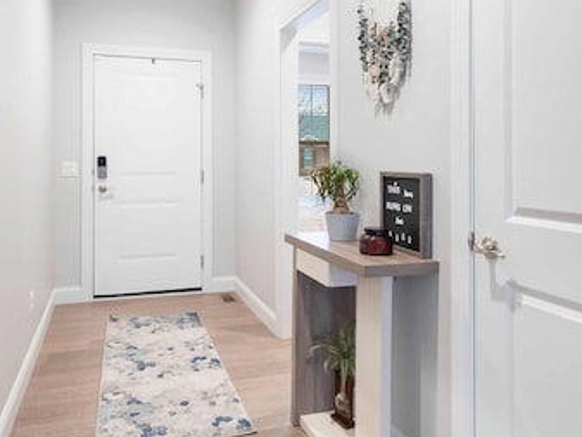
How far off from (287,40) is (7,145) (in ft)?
6.19

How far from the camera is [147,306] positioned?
4253 millimetres

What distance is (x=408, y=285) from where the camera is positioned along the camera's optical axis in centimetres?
205

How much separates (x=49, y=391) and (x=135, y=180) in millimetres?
2086

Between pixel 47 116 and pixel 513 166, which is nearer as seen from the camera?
pixel 513 166

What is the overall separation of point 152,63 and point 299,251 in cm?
277

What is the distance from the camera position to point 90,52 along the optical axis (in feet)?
13.6

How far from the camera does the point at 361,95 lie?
2.30m

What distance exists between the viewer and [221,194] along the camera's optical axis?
15.2 ft

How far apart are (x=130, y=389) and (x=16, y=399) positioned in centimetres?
54

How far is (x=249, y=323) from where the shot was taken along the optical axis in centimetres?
384

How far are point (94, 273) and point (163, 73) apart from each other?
1.81 metres

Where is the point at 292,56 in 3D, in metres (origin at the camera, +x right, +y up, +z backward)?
(0.01, 1.09, -3.36)

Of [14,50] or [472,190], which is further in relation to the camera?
[14,50]

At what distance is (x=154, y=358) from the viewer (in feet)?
10.4

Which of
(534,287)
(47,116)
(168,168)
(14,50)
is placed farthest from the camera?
(168,168)

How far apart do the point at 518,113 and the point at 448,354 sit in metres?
0.85

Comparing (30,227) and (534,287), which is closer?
(534,287)

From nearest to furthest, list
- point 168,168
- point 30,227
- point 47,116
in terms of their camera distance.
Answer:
point 30,227
point 47,116
point 168,168

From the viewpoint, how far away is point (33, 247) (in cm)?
303

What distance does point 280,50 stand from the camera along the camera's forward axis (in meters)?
3.33

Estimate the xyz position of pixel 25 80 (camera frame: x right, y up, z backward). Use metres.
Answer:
(-1.40, 0.73, -2.61)

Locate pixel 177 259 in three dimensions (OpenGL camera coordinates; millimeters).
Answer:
(-1012, -351, -4601)
